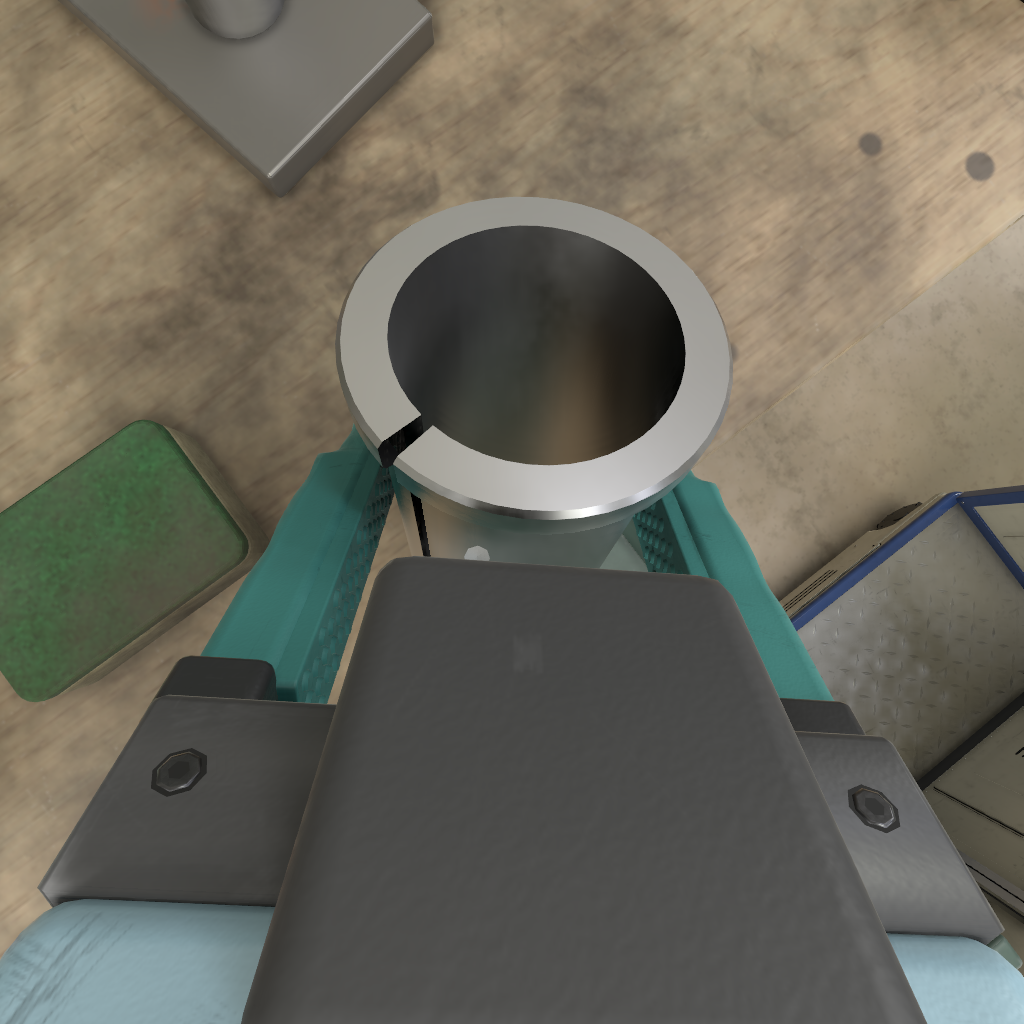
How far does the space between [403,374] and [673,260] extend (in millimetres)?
56

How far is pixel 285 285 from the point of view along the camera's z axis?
25.5 centimetres

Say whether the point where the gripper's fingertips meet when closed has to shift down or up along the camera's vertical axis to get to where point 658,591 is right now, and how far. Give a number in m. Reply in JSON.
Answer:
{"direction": "down", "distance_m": 0.030}

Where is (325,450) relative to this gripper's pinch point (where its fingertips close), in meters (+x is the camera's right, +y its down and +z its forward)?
(-0.081, -0.003, 0.085)

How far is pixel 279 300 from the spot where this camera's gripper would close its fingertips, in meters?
0.150

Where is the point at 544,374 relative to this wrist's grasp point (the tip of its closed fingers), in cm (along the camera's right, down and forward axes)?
(0.7, -1.1, -1.6)

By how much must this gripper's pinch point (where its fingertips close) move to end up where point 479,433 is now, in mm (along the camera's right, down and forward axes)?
(-11, 0, 8)

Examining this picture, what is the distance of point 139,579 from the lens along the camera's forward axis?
0.214 m

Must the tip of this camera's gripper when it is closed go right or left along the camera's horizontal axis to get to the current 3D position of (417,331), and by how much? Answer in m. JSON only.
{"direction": "left", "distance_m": 0.020}

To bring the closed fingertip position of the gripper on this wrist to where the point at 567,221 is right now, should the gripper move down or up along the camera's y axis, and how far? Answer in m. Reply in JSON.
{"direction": "up", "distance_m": 0.031}

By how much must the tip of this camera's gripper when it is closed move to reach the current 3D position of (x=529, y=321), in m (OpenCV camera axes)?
(0.003, -0.020, -0.033)

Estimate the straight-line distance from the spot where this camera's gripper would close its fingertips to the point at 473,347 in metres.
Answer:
0.034

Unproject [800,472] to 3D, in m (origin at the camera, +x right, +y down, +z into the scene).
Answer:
(0.582, -0.080, 1.191)

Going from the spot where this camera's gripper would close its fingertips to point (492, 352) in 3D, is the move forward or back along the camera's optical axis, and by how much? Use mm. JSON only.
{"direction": "back", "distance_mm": 24}

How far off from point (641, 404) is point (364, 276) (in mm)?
61

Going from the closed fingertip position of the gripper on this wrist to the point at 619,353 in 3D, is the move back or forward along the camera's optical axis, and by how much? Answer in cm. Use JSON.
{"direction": "back", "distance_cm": 3.9}

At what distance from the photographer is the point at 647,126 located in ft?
0.877

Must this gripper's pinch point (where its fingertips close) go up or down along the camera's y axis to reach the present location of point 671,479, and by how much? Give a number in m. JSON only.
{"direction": "down", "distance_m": 0.019}

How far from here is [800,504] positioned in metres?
1.187

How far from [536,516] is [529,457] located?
0.343ft
